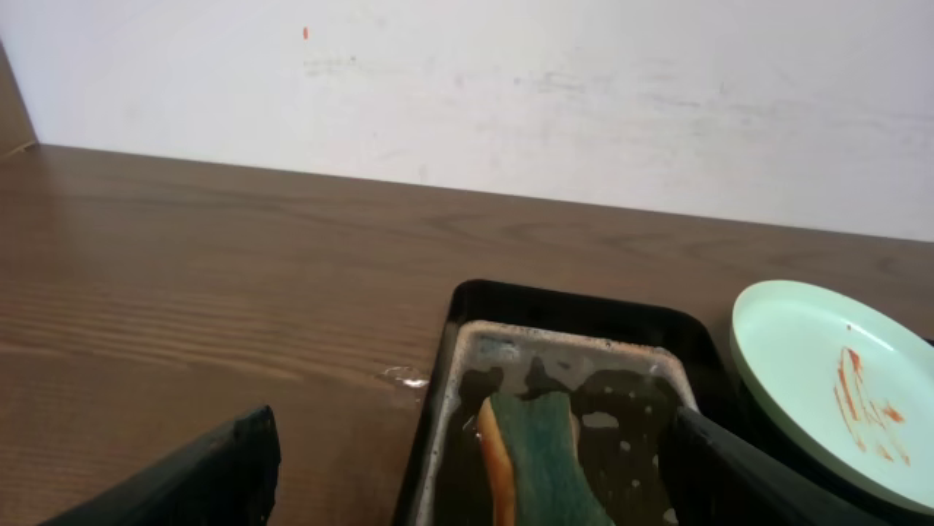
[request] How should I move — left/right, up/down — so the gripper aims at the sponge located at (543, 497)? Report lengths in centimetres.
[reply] 3.6 cm right and 13.2 cm down
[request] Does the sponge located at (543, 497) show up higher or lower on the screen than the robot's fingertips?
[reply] lower
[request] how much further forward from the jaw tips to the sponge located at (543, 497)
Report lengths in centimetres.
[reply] 8.6 cm
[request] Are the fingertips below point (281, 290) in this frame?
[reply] yes
